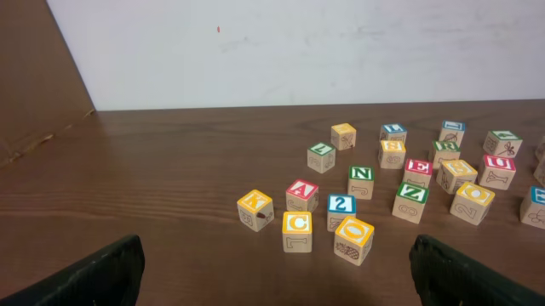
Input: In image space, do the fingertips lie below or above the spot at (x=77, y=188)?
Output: Below.
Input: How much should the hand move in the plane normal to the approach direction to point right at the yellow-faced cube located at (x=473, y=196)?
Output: Right: 21.5 centimetres, down: 10.0 centimetres.
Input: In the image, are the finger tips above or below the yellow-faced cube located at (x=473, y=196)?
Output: Below.
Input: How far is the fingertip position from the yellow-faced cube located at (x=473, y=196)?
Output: Roughly 29.5 centimetres.
